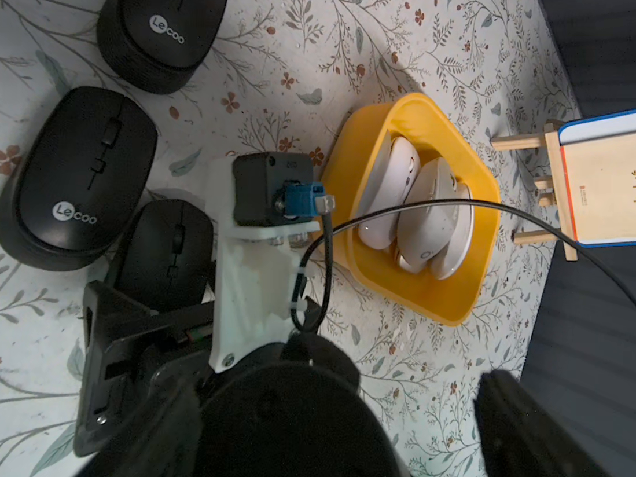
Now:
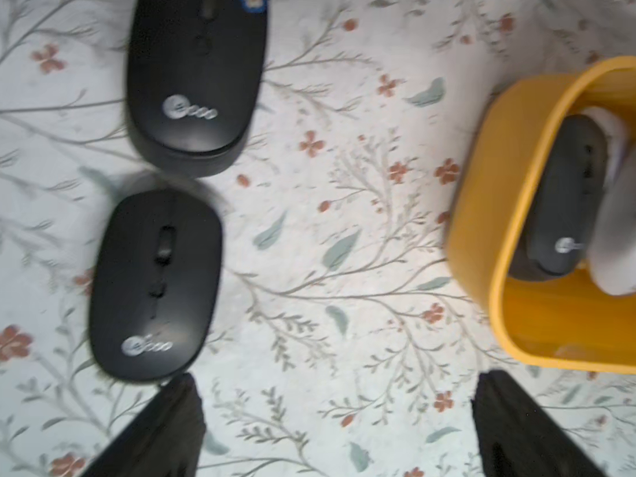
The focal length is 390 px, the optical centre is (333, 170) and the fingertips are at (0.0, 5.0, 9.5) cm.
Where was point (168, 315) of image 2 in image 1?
[102, 192]
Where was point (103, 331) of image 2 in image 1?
[33, 192]
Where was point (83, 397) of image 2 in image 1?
out of view
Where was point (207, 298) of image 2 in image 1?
[135, 193]
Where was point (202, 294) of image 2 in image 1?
[133, 187]
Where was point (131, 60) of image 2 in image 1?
out of view
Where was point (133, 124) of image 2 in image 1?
[118, 24]
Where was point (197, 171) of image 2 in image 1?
[151, 83]
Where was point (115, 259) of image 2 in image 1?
[68, 126]
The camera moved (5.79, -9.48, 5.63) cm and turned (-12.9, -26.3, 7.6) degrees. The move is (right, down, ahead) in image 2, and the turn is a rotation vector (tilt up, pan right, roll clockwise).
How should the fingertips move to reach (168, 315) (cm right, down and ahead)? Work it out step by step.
Match in image 1: (102, 192)
Lens distortion: small
With the camera's turn undone = (102, 192) rotated by (12.9, 26.3, -7.6) degrees = (302, 121)
Disparity in y = 121 − 315 = -194 px
Pixels from centre = 121 − 170 = -49 px
Depth = (focal length × move down − pixels from centre × move ahead) ÷ disparity = (390 × (-9.48) − (-49) × 5.63) ÷ (-194) = (-3697.2 − (-275.87)) ÷ (-194) = -3421.33 ÷ (-194) = 17.6 cm
Right of the camera ≈ -7.5 cm
Down from the camera ≈ 6.1 cm
From the fingertips = (right, down, depth) − fingertips = (-7.5, 6.1, 17.6) − (0.0, 5.0, 9.5) = (-7.5, 1.1, 8.1) cm
Is that point where the fingertips would close? no
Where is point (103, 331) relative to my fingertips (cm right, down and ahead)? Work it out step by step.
Match in image 1: (33, 192)
Lens distortion: small
With the camera's turn undone = (33, 192) rotated by (12.9, 26.3, -7.6) degrees = (254, 128)
Disparity in y = 128 − 331 = -203 px
Pixels from centre = 128 − 170 = -42 px
Depth = (focal length × move down − pixels from centre × move ahead) ÷ disparity = (390 × (-9.48) − (-42) × 5.63) ÷ (-203) = (-3697.2 − (-236.46)) ÷ (-203) = -3460.74 ÷ (-203) = 17.0 cm
Right of the camera ≈ -10.1 cm
Down from the camera ≈ 6.6 cm
From the fingertips = (right, down, depth) − fingertips = (-10.1, 6.6, 17.0) − (0.0, 5.0, 9.5) = (-10.1, 1.6, 7.5) cm
Is that point where the fingertips would close? no
